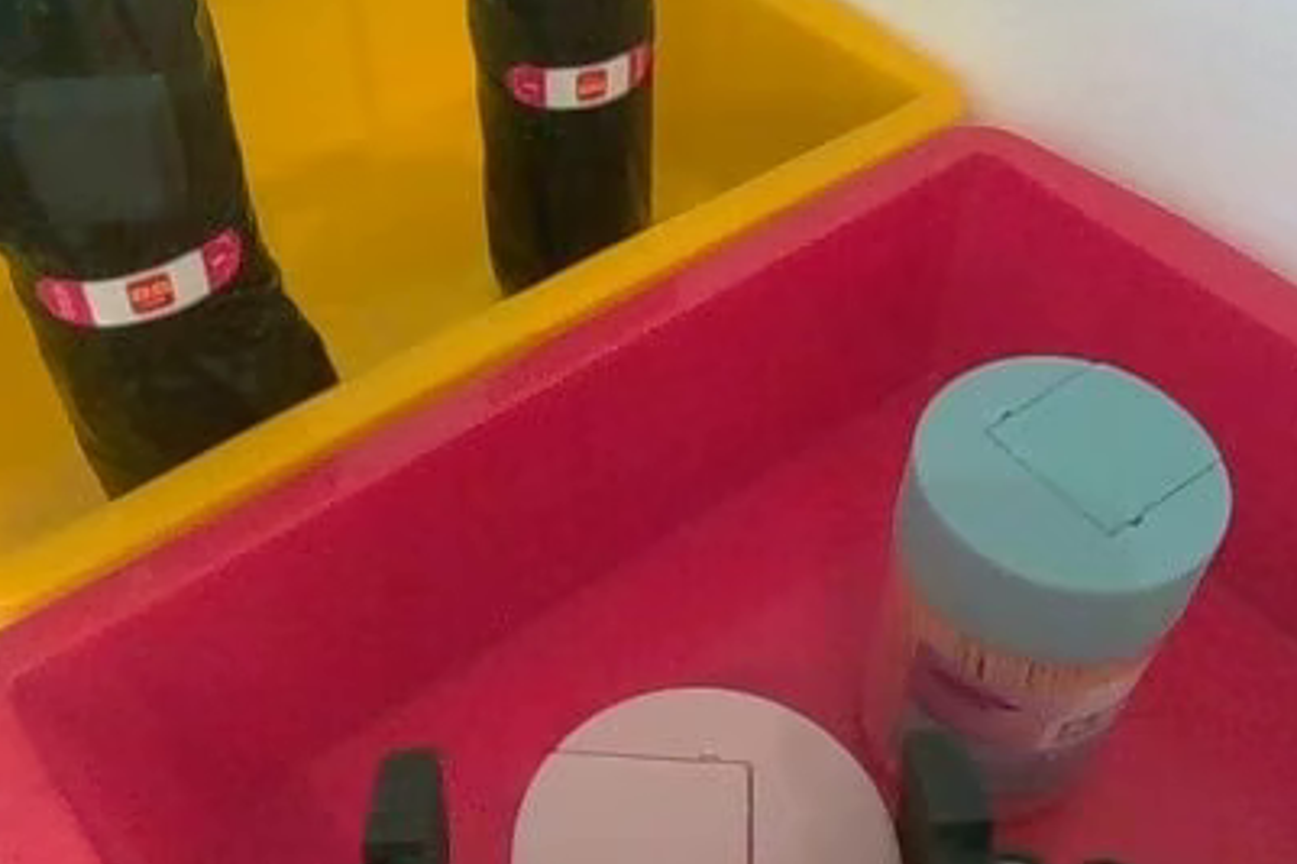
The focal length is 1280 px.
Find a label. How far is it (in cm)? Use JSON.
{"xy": [153, 292], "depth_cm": 21.5}
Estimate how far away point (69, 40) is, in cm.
17.9
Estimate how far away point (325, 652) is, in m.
0.23
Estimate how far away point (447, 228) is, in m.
0.35
